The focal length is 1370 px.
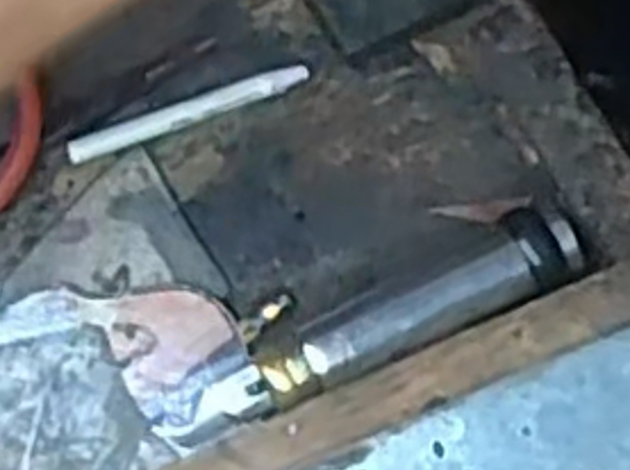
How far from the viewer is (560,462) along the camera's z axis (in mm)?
414

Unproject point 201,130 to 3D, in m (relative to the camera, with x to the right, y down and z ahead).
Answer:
(-0.039, -0.036, 0.469)

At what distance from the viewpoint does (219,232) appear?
0.461 m

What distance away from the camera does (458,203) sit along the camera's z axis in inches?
18.23

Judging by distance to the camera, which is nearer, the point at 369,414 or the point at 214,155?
the point at 369,414

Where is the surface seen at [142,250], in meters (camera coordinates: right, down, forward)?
(-0.057, 0.005, 0.453)

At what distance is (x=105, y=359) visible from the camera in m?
0.443

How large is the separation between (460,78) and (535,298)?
91 mm

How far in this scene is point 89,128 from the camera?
0.466 meters

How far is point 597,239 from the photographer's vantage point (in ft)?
1.518

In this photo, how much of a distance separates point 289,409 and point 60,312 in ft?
0.274

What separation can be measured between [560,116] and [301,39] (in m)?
0.093

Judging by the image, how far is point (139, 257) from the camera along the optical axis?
0.452 metres

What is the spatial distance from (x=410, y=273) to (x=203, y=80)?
0.325 ft

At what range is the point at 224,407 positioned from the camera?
43.7 centimetres

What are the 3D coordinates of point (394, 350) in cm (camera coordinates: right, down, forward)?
(2.4, 3.5, 42.7)

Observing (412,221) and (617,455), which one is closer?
(617,455)

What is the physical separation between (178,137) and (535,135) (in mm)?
122

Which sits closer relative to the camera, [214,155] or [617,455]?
[617,455]

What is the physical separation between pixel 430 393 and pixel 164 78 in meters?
0.145

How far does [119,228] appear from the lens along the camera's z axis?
455mm
